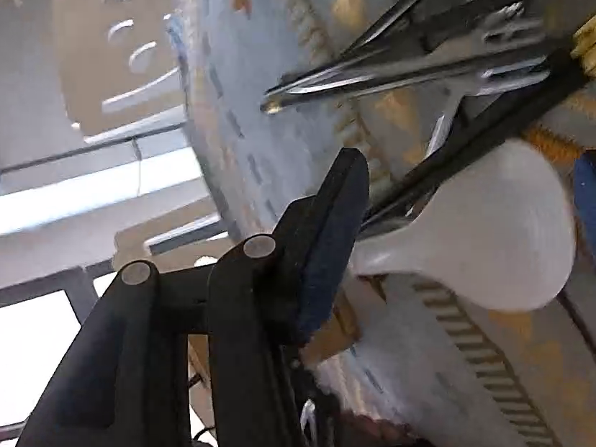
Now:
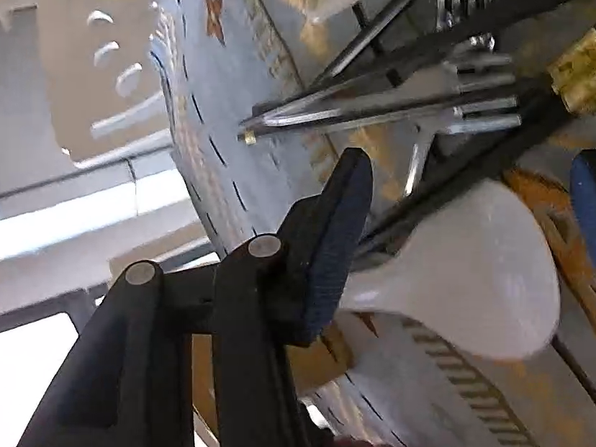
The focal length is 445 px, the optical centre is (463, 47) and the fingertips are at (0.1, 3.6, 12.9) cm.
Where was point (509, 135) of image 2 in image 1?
[532, 96]
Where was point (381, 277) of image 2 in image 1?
[397, 240]
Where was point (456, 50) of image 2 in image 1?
[488, 19]
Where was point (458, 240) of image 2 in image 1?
[478, 198]
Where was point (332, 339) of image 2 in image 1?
[341, 309]
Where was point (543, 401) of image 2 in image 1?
[548, 364]
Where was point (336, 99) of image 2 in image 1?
[366, 66]
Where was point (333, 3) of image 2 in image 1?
out of view
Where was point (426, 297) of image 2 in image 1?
[441, 256]
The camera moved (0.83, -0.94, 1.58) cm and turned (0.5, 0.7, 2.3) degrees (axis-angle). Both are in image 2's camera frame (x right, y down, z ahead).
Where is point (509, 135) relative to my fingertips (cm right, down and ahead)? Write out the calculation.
In image 1: (532, 96)
Lens distortion: small
With the camera's turn undone = (532, 96) rotated by (-0.5, -0.7, -2.3) degrees = (528, 97)
Shift in y = 97 - 135 = -38 px
Pixels from centre = 97 - 47 = 50 px
Depth = (focal length * move down - pixels from centre * move ahead) / shift = (445 * (-0.94) - 50 * 1.58) / (-38) = (-418.3 - 79) / (-38) = -497.3 / (-38) = 13.1 cm
Right of the camera = (x - centre x) * depth / focal length = (509 - 463) * 13.1 / 445 = 1.4 cm
Down from the camera = (y - centre y) * depth / focal length = (135 - 47) * 13.1 / 445 = 2.6 cm
From the fingertips = (right, down, depth) - fingertips = (1.4, 2.6, 13.1) - (0.1, 3.6, 12.9) = (1.3, -1.0, 0.2) cm
Would the fingertips close on that exact spot? yes
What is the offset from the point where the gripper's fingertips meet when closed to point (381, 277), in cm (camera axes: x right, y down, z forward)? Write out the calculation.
In image 1: (397, 240)
Lens distortion: too large to triangulate
Estimated depth ~ 17.2 cm
Right of the camera ~ -3.6 cm
Down from the camera ~ 10.0 cm
From the fingertips = (right, down, depth) - fingertips = (-3.6, 10.0, 17.2) - (0.1, 3.6, 12.9) = (-3.7, 6.4, 4.3) cm
Would the fingertips close on that exact spot? no
